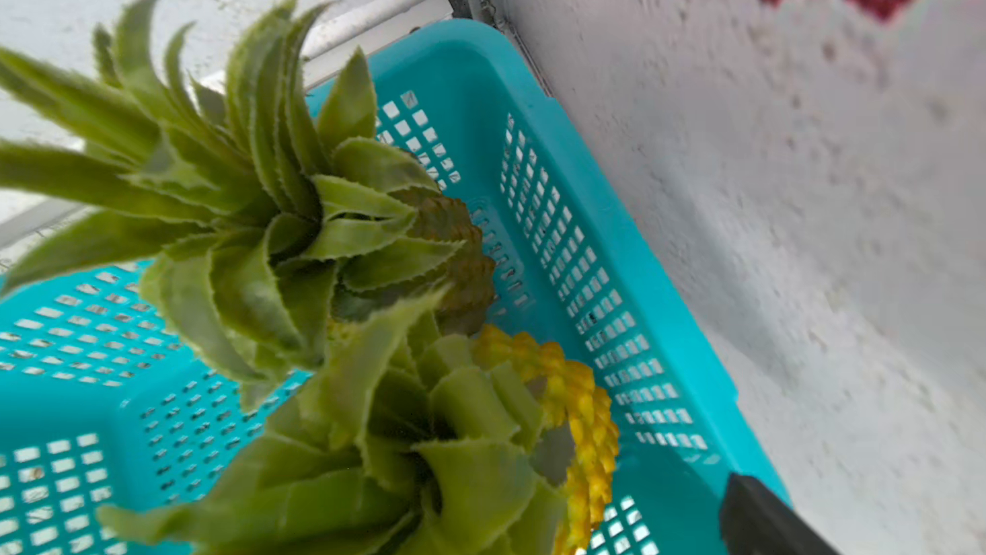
Q: In the end effector's frame, what is the left/right and up/down move toward the pineapple at (x=288, y=220)?
A: left by 6.4 centimetres, up by 4.0 centimetres
Q: How far ahead of the fingertips is the pineapple at (x=288, y=220), measured along the gripper's pointing direction?
A: 4.7 centimetres
